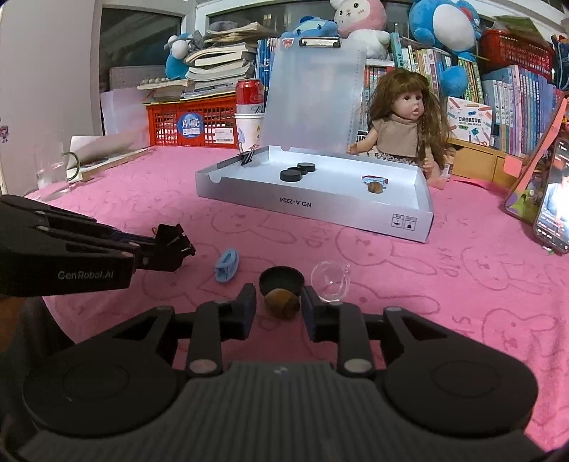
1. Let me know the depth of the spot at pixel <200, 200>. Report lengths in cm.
Maybe 34.0 cm.
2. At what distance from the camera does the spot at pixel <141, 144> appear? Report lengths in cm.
Depth: 75.0 cm.
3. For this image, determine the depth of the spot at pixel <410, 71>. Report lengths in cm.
The spot at pixel <410, 71> sits about 41.0 cm away.
